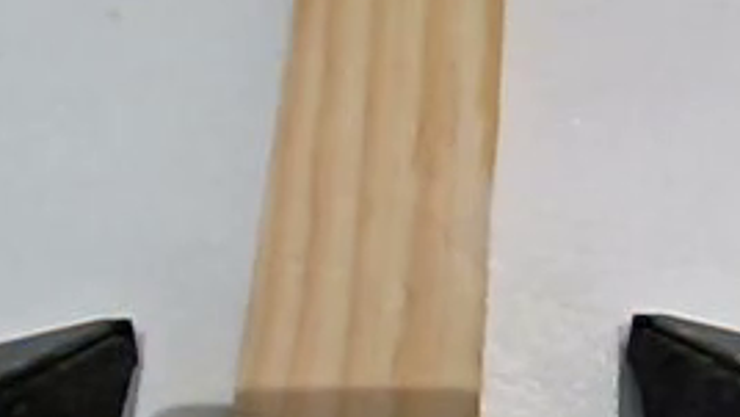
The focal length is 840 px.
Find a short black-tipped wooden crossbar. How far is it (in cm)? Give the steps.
Location: (382, 45)
Opposite edges: (275, 143), (492, 168)
Size in the image = sqrt((492 - 275)^2 + (168 - 143)^2) = 218 px
True size: about 2.5 cm
Depth = focal length * true size / size in the image = 840 * 2.5 / 218 = 9.6 cm
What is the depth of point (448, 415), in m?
0.087
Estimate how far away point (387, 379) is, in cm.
8.8
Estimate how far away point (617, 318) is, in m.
0.104
